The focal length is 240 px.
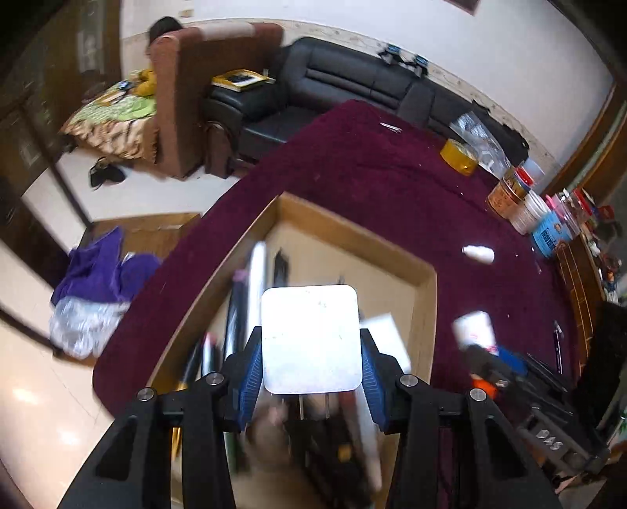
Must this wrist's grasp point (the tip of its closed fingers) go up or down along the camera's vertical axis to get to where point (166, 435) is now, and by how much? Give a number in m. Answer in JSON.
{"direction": "down", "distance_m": 0.022}

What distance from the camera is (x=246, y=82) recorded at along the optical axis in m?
0.974

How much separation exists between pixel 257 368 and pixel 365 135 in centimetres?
51.5

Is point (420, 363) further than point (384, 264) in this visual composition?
No

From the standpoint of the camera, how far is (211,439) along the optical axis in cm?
4.9

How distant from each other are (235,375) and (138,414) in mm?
41

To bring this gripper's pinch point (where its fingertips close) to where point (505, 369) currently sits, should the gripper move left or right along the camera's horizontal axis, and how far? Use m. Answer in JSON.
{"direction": "right", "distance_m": 0.131}

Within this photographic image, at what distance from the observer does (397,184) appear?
389 mm

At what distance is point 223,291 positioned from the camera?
0.208 m

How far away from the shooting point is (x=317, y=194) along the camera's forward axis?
318 millimetres

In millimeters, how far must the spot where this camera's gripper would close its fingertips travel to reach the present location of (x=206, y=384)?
68

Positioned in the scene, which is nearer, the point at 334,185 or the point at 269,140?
the point at 334,185

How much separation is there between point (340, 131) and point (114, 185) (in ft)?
5.160

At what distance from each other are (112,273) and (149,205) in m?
0.926

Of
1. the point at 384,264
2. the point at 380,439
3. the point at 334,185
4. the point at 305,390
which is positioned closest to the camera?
the point at 305,390

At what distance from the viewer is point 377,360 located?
0.300 ft

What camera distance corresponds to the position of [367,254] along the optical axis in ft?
0.898

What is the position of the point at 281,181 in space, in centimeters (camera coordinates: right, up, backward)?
(-3.8, 12.1, -31.1)

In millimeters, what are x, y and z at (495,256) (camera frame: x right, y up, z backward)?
(366, 26, -369)

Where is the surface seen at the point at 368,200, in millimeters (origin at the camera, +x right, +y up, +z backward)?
(89, 105, -345)

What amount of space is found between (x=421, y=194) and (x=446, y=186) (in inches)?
4.49

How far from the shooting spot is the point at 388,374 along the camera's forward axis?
0.082 m

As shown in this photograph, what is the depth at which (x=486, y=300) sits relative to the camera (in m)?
0.304

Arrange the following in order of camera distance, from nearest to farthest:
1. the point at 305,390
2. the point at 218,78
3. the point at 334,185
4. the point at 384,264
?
the point at 305,390, the point at 384,264, the point at 334,185, the point at 218,78

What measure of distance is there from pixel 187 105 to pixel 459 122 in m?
1.511

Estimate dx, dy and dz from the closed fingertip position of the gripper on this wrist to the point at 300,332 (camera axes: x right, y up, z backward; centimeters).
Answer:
(-0.4, 0.8, 3.0)

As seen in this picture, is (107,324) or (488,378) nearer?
(488,378)
